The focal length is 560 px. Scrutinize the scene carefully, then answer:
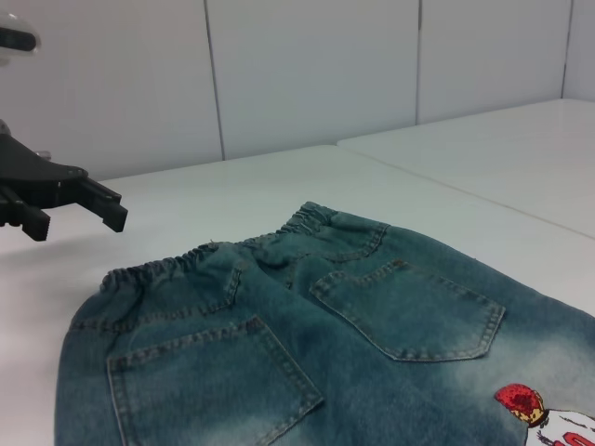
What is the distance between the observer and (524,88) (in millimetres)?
1103

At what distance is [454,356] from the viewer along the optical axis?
383 millimetres

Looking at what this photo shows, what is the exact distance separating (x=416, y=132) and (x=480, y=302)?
60.8cm

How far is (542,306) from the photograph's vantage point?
1.421 feet

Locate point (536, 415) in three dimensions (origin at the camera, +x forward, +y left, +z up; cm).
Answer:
(32.6, -13.4, -11.0)

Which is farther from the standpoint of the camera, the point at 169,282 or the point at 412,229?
the point at 412,229

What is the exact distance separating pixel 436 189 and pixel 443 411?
425mm

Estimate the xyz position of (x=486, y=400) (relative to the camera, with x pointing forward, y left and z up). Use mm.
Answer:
(339, -109, -106)

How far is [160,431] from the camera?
1.111 ft

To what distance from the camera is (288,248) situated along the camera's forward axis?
529 millimetres

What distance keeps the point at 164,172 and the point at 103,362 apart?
0.509 metres

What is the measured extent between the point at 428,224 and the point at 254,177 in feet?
0.992

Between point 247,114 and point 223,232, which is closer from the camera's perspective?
point 223,232

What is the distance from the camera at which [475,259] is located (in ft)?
1.635

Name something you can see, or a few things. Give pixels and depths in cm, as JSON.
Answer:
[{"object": "waist", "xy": [168, 269], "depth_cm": 50.7}]

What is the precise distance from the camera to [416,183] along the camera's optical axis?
0.745 m

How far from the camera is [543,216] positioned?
2.002 feet

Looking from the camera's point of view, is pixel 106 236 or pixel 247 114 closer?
pixel 106 236
